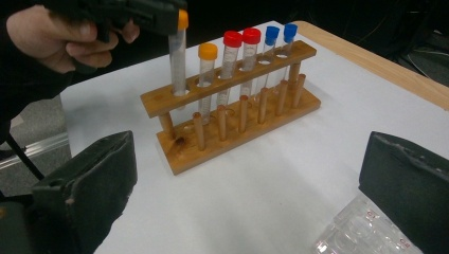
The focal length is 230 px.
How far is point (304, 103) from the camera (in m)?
0.346
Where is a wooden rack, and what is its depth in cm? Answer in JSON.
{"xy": [194, 142], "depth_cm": 30.4}
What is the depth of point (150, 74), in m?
0.441
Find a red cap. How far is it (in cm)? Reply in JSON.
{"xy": [233, 36], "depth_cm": 24.8}
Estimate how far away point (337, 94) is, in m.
0.378
